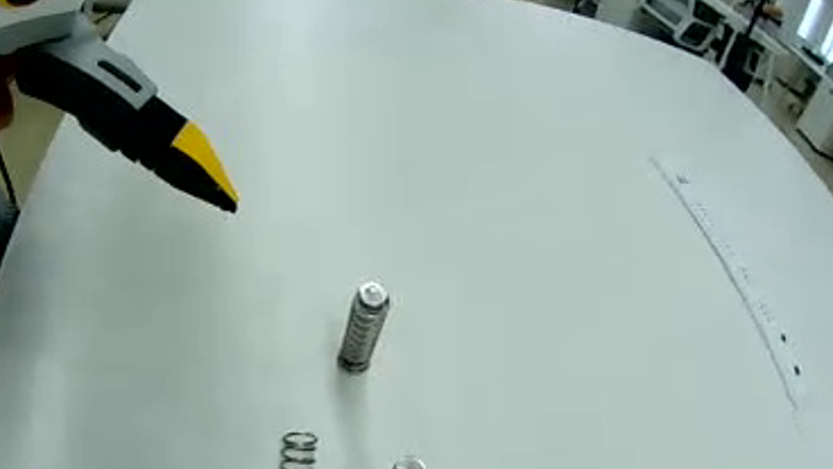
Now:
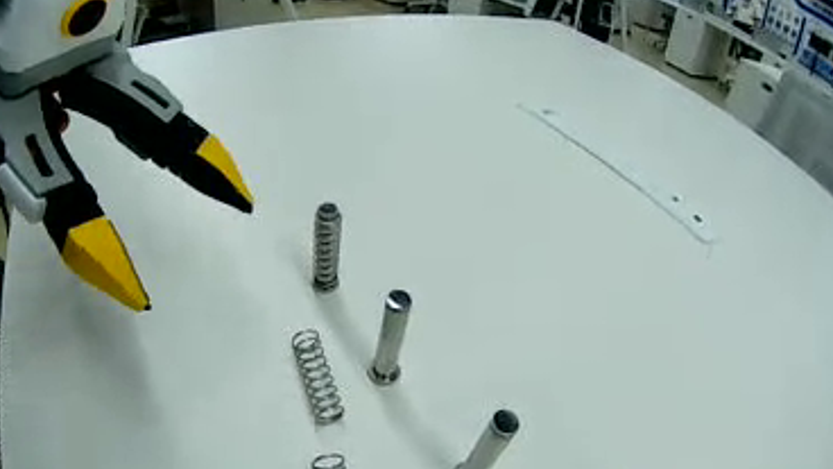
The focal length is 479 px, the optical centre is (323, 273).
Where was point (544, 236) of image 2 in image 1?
[625, 356]
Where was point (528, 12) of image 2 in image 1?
[677, 35]
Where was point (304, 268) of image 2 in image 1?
[329, 325]
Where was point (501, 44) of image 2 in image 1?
[646, 73]
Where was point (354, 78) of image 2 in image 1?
[474, 72]
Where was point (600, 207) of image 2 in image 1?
[699, 328]
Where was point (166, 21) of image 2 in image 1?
out of view
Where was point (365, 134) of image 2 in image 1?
[464, 153]
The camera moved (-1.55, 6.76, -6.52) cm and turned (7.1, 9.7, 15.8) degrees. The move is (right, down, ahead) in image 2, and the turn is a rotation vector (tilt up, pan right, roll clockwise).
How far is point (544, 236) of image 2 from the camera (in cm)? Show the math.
In image 1: (625, 356)
Lens distortion: too large to triangulate
Estimated depth ≈ 35.3 cm
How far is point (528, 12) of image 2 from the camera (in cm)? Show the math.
In image 1: (677, 35)
Lens distortion: too large to triangulate
Estimated depth ≈ 285.5 cm
